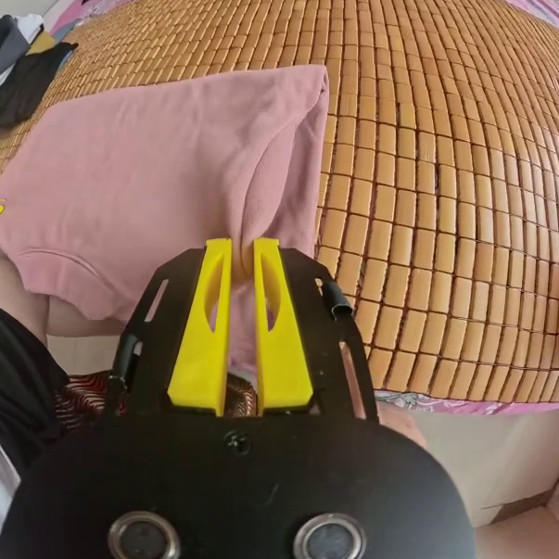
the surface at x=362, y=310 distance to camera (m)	0.291
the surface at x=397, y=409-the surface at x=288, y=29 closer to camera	surface at x=397, y=409
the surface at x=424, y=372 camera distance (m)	0.273
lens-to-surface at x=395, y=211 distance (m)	0.299
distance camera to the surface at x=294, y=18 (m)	0.362
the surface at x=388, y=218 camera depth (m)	0.297
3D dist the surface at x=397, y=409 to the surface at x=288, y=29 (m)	0.664
